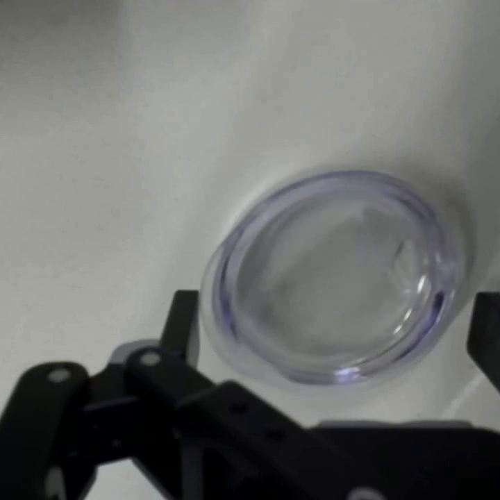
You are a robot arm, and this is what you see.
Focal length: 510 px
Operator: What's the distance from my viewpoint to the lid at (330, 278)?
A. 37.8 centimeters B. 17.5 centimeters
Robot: B
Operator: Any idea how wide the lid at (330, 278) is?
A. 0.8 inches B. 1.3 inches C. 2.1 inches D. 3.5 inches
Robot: D
